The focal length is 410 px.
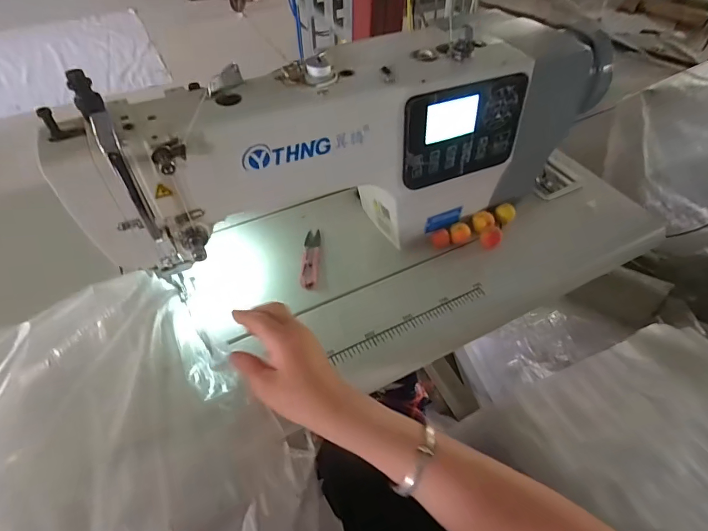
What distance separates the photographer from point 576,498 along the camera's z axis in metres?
0.614

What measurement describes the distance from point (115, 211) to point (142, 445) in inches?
8.08

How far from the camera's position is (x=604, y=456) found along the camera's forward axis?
2.125 feet

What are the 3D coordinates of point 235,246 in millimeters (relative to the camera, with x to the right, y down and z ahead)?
(-159, -25, 546)

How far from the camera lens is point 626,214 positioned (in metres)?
0.639

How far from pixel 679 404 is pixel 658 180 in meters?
0.920

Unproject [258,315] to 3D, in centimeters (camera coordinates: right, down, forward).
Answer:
(-9.2, 4.9, 39.5)

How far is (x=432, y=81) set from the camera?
390 mm

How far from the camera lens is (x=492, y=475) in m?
0.326

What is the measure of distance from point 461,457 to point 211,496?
21.5 cm

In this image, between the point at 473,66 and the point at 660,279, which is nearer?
the point at 473,66

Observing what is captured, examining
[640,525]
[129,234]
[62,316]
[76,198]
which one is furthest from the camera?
[640,525]

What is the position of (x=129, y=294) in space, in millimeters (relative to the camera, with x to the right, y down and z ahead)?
(-252, 33, 461)

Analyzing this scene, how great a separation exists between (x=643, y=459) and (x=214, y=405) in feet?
2.190

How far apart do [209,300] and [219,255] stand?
0.068 m

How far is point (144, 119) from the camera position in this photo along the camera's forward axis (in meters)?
0.339

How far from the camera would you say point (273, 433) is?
393 millimetres

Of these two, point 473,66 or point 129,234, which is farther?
point 473,66

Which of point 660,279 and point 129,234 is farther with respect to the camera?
point 660,279

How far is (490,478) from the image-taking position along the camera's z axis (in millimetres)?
323

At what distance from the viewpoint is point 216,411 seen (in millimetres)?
390

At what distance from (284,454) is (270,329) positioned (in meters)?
0.120

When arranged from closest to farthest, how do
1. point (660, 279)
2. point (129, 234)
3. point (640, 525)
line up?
point (129, 234)
point (640, 525)
point (660, 279)
